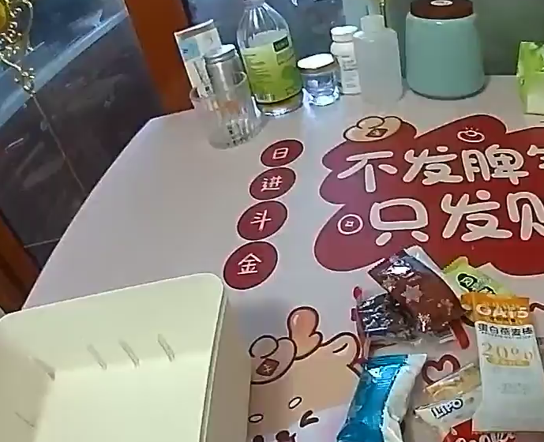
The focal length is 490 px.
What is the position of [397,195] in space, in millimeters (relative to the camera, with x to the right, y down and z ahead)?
(127, -28, 488)

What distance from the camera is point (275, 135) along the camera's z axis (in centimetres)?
65.4

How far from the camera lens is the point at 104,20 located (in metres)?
0.781

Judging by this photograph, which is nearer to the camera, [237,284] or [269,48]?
[237,284]

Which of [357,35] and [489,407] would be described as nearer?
[489,407]

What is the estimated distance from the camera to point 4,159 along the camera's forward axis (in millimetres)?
1014

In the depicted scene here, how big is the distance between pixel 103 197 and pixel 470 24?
1.778ft

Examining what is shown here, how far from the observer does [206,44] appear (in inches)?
28.39

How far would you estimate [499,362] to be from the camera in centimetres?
26.1

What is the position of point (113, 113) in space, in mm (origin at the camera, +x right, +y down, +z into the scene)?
(-313, -221, 907)

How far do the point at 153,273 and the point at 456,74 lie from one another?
453 mm

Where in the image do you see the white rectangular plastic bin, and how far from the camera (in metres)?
(78, 436), 0.365 metres

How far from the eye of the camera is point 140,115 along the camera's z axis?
903 millimetres

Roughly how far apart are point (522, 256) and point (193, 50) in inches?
22.26

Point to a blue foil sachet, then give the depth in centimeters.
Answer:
(378, 404), 28.9 centimeters

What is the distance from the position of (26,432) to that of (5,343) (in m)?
0.081

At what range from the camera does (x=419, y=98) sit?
64.6 centimetres

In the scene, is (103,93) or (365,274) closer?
(365,274)

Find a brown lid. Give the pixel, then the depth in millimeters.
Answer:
(440, 9), 571 millimeters

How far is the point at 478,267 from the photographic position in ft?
1.262
